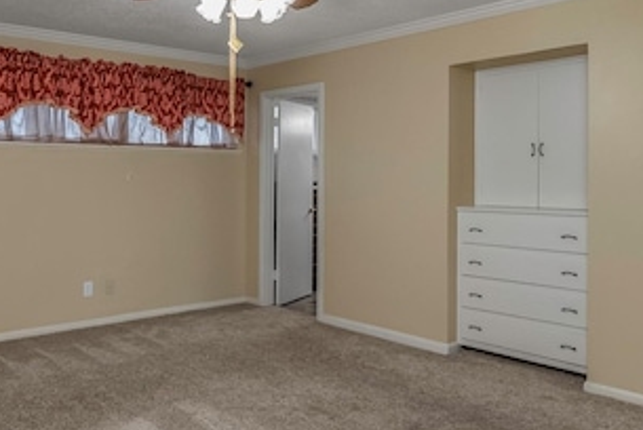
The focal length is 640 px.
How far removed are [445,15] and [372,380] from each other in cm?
246

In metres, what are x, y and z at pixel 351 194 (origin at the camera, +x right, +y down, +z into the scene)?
(0.21, -0.17, 5.20)

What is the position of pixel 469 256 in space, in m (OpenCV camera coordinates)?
(1.00, 0.28, 4.65)

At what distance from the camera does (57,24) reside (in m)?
4.35

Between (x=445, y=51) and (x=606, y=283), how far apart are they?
182 centimetres

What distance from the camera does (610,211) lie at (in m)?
3.86

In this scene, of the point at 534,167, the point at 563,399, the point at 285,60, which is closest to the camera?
the point at 563,399

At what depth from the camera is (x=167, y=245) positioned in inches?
215

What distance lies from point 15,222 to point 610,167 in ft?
13.0

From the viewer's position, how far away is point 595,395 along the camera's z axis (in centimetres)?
391

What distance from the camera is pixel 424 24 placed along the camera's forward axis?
458 cm

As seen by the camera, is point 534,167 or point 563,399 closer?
point 563,399

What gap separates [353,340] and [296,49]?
246 centimetres

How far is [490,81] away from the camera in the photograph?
4692mm

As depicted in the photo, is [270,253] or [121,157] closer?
[121,157]

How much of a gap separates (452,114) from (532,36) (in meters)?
0.73

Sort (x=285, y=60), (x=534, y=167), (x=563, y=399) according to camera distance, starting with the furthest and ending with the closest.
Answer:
(x=285, y=60), (x=534, y=167), (x=563, y=399)

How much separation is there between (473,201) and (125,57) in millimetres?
2987

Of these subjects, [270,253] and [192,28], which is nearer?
[192,28]

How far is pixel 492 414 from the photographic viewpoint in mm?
3537

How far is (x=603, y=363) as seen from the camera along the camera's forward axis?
3921mm

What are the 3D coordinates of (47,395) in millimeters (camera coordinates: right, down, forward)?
(-1535, 1003, 3443)

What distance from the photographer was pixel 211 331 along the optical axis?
4.96 metres
